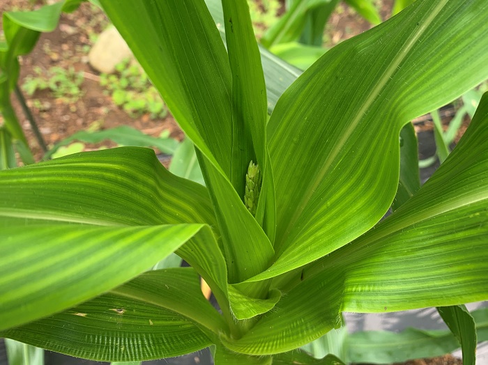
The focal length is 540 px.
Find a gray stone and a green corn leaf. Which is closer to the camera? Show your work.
Gray stone: at (109, 51), depth ≈ 124.4 cm
Green corn leaf: at (120, 139), depth ≈ 86.5 cm
Compare the depths: 86.5 < 124.4
Closer: green corn leaf
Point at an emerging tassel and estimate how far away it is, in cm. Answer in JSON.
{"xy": [252, 187], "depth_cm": 50.4}
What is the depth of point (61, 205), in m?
0.465
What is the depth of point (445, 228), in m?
0.480
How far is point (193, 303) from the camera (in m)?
0.544
